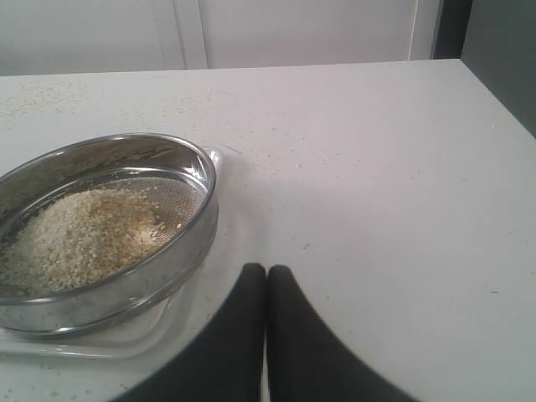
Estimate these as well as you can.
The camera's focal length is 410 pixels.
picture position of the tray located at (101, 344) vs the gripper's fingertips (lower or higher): lower
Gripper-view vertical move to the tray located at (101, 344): down
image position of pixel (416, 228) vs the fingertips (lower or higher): higher
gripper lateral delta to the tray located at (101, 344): 11.7 cm to the left
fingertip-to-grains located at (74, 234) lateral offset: 16.6 cm to the left
